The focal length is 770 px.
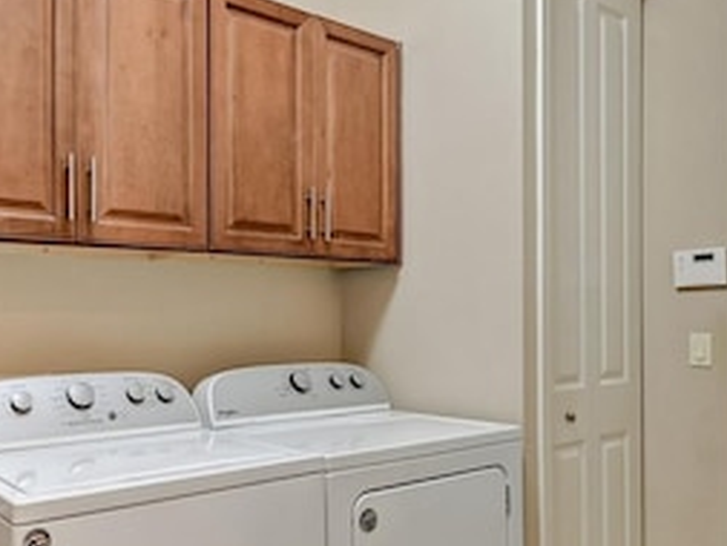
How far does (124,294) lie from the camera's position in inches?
88.4

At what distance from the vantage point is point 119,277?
2.23 m

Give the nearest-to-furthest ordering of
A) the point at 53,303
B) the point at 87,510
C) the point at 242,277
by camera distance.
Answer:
the point at 87,510, the point at 53,303, the point at 242,277

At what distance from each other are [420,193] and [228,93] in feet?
2.44

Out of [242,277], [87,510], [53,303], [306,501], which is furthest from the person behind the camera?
[242,277]

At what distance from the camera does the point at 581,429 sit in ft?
8.46

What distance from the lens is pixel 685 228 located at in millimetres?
2820

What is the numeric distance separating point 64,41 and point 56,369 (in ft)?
2.93

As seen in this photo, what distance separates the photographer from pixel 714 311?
2.75m

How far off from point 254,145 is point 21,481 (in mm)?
1184

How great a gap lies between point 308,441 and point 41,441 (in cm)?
67

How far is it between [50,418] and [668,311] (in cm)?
211

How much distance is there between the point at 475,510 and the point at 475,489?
2.1 inches

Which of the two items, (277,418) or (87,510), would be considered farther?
(277,418)

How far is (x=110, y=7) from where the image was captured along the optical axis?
191cm

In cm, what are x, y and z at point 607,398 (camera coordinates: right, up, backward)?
(80, -43, -271)

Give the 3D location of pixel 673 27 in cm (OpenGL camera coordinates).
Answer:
(105, 85, -291)

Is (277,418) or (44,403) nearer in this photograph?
(44,403)

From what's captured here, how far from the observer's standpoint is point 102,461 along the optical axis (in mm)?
1588

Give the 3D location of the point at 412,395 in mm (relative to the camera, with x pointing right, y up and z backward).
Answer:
(142, -410, -2562)

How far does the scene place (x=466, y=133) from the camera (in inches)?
97.2

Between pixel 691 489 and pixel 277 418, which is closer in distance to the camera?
pixel 277 418

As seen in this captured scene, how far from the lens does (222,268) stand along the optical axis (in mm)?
2496
